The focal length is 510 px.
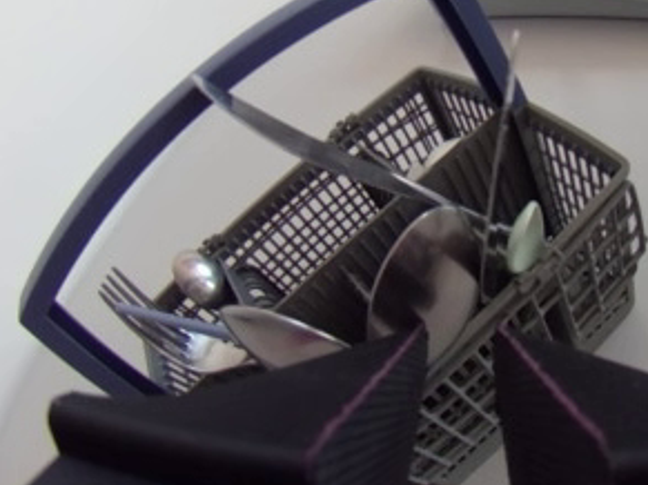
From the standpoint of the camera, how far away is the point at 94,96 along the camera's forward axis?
23.62 inches

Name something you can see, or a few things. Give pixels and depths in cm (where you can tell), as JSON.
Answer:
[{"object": "large spoon", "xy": [424, 265]}, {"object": "knife", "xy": [324, 154], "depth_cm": 16.1}, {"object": "blue hoop handle", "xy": [324, 32]}]

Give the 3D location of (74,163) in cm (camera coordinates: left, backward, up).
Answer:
(33.4, -60.3, 9.3)

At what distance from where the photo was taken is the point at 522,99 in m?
0.210

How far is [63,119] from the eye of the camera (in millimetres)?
578

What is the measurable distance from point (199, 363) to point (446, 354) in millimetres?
102

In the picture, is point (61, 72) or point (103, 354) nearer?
point (103, 354)

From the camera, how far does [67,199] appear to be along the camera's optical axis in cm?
60.5

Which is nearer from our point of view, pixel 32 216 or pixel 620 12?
pixel 620 12

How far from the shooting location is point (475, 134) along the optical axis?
0.715 feet

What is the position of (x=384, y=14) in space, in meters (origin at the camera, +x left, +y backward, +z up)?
(-0.067, -0.608, 0.296)

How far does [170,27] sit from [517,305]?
0.646 m

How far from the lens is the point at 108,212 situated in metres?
0.158

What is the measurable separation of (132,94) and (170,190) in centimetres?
15.1

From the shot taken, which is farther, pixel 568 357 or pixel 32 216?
pixel 32 216

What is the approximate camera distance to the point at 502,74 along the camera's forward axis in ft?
0.654

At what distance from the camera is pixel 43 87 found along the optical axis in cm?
54.9

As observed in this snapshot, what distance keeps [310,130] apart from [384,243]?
320mm
